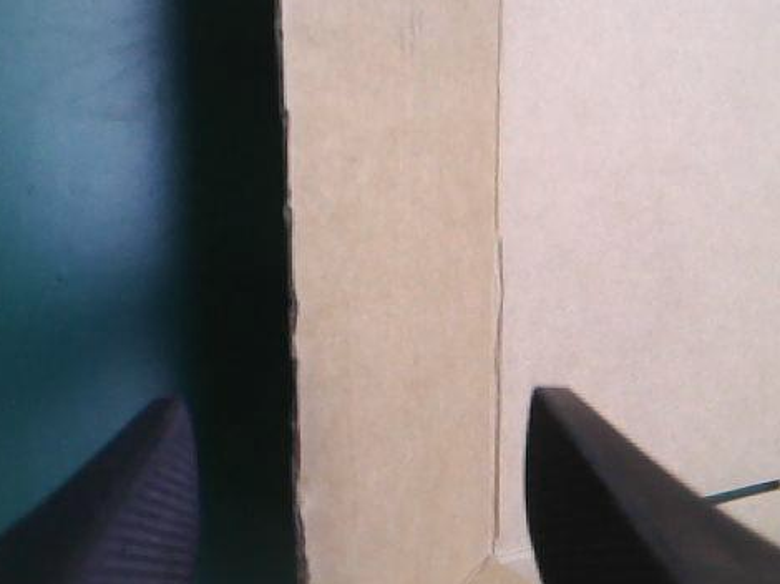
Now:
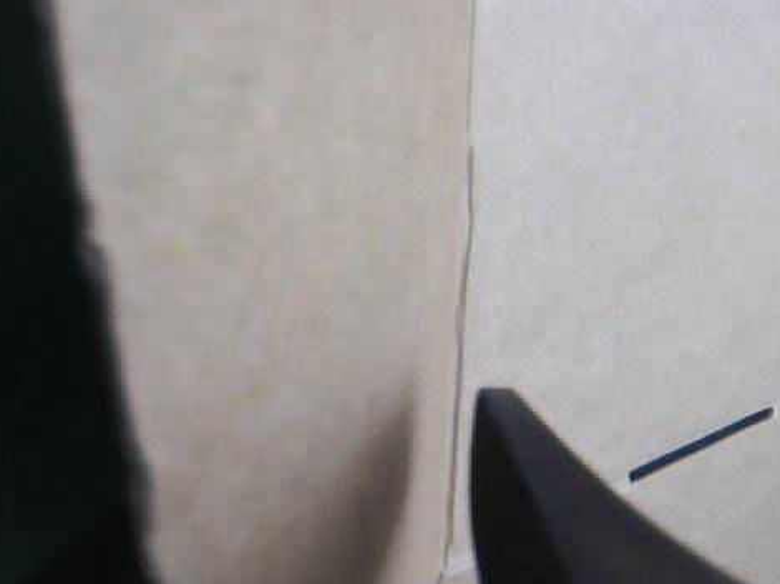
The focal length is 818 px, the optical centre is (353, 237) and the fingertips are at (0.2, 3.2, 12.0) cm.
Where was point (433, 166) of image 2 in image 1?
[468, 238]
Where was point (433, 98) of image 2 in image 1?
[466, 199]
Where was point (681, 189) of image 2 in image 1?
[666, 285]
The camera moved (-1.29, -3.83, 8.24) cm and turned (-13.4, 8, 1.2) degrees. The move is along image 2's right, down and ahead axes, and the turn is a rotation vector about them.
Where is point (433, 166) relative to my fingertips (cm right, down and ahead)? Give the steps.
In image 1: (468, 238)
Lens distortion: small
Without the rotation = (468, 238) rotated by (13.4, -8, -1.2) degrees = (352, 43)
Disparity in y = 43 - 166 = -123 px
Pixels from centre = 43 - 237 = -194 px
Depth = (focal length · move down - pixels from centre · move ahead) / disparity = (818 · (-3.83) - (-194) · 8.24) / (-123) = (-3132.94 - (-1598.56)) / (-123) = -1534.38 / (-123) = 12.5 cm
Right of the camera = (x - centre x) · depth / focal length = (433 - 353) · 12.5 / 818 = 1.2 cm
Down from the camera = (y - centre y) · depth / focal length = (166 - 237) · 12.5 / 818 = -1.1 cm
Offset = (right, down, depth) - fingertips = (1.2, -1.1, 12.5) - (0.2, 3.2, 12.0) = (1.0, -4.3, 0.5) cm
Between the fingers? no
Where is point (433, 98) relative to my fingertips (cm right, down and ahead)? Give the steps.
In image 1: (466, 199)
Lens distortion: small
Without the rotation = (466, 199) rotated by (13.4, -8, -1.2) degrees = (350, 1)
Disparity in y = 1 - 98 = -97 px
Pixels from centre = 1 - 237 = -236 px
Depth = (focal length · move down - pixels from centre · move ahead) / disparity = (818 · (-3.83) - (-236) · 8.24) / (-97) = (-3132.94 - (-1944.64)) / (-97) = -1188.3 / (-97) = 12.3 cm
Right of the camera = (x - centre x) · depth / focal length = (433 - 353) · 12.3 / 818 = 1.2 cm
Down from the camera = (y - centre y) · depth / focal length = (98 - 237) · 12.3 / 818 = -2.1 cm
Offset = (right, down, depth) - fingertips = (1.2, -2.1, 12.3) - (0.2, 3.2, 12.0) = (1.0, -5.3, 0.3) cm
Between the fingers? no
